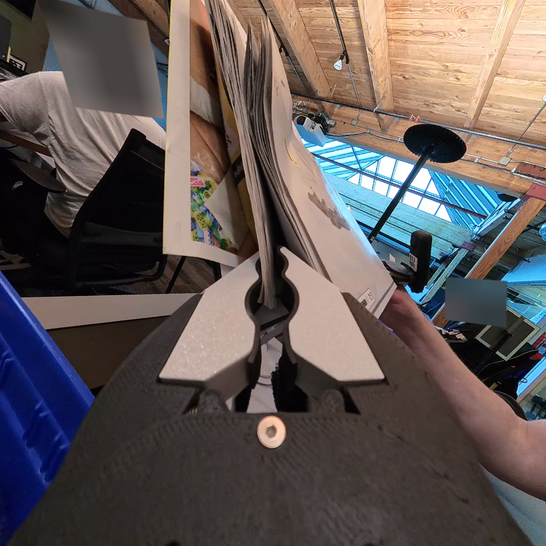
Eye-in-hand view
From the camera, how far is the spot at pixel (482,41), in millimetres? 2339 millimeters
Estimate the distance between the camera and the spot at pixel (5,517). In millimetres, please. 129 millimeters
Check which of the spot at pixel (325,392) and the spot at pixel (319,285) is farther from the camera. the spot at pixel (319,285)
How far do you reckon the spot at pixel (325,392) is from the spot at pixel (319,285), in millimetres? 45 millimeters
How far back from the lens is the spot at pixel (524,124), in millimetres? 2951 millimeters
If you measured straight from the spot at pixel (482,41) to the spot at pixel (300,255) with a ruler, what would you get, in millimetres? 3859 millimeters
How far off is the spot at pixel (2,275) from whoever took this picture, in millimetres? 164 millimeters
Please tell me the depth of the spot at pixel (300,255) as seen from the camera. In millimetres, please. 144 millimeters
